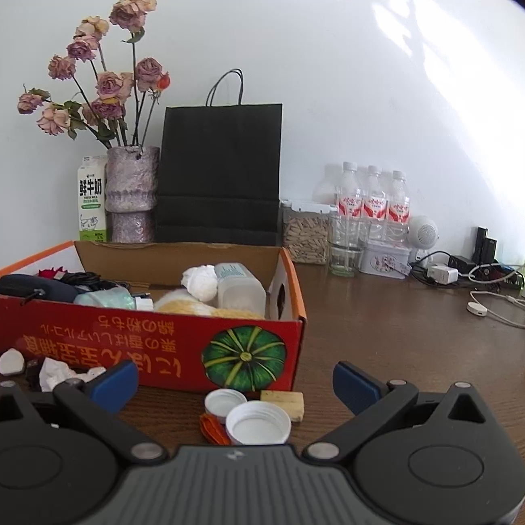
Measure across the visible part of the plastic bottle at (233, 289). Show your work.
True span ≈ 4.3 cm
Edges: (217, 289), (264, 289)
Apparent span = 264 - 217 = 47 px
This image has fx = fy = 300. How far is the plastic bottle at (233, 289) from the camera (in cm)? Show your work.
Distance = focal length × true span / apparent span = 300 × 4.3 / 47 = 27.4 cm
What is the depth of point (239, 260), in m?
0.411
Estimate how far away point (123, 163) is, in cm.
56.9
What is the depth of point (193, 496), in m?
0.043
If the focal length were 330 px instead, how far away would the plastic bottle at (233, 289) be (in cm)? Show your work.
Distance = focal length × true span / apparent span = 330 × 4.3 / 47 = 30.2 cm
